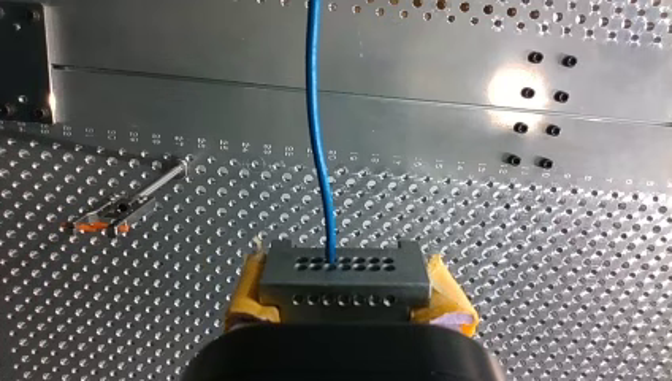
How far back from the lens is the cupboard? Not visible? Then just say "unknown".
unknown

